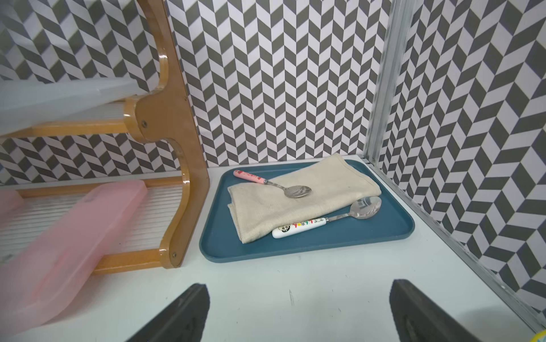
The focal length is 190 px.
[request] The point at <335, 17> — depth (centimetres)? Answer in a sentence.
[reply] Along the camera's viewing axis, the point at <335, 17> is 38.7 centimetres out.
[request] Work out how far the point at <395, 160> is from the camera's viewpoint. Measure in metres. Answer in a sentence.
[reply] The point at <395, 160> has a depth from the camera of 0.430 metres.
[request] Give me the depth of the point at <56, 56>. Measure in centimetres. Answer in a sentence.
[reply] The depth of the point at <56, 56> is 33.9 centimetres.
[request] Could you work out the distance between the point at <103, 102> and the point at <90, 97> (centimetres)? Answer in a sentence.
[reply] The distance separating the point at <103, 102> and the point at <90, 97> is roughly 1.6 centimetres.
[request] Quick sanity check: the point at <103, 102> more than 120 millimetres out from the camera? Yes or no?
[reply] yes
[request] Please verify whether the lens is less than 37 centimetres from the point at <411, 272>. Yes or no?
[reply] yes
